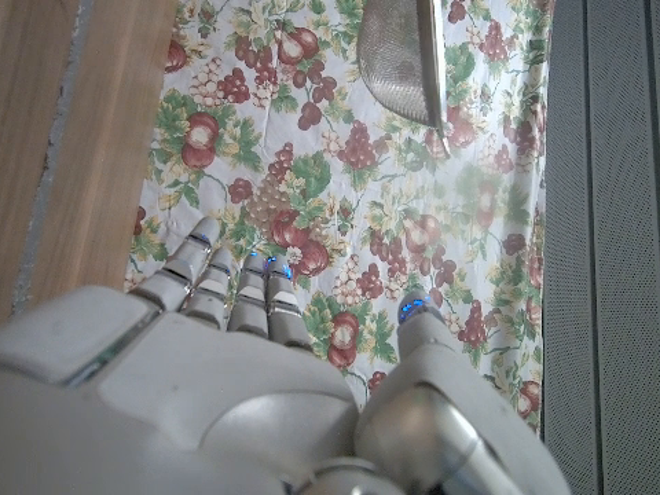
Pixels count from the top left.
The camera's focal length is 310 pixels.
(1) I'd like the distance from the camera to point x=77, y=226. Use a full sentence.
Solution: Judging by eye, point x=77, y=226 is 27.6 cm from the camera.
(2) distance point x=583, y=22 and point x=601, y=195
Use a full sentence.
Solution: Taking depth into account, point x=583, y=22 and point x=601, y=195 are 72.1 cm apart.
(3) Let me know the depth of point x=601, y=195. Use a full sentence.
Solution: Seen from the camera, point x=601, y=195 lies at a depth of 128.4 cm.
(4) Need depth of point x=461, y=300 from the camera. Use a full sentence.
Solution: Relative to the camera, point x=461, y=300 sits at a depth of 66.0 cm.
(5) If I'm looking through this camera, how far away is point x=538, y=140? Use a full sentence.
Solution: The distance between the lens and point x=538, y=140 is 74.7 cm.
(6) Hey, which is nearer the camera, point x=629, y=435 or point x=583, y=22? Use a full sentence.
Solution: Out of point x=629, y=435 and point x=583, y=22, closest to the camera is point x=629, y=435.
(7) Please report the distance between the lens and point x=502, y=43. Use a full sentence.
Solution: Judging by eye, point x=502, y=43 is 75.1 cm from the camera.
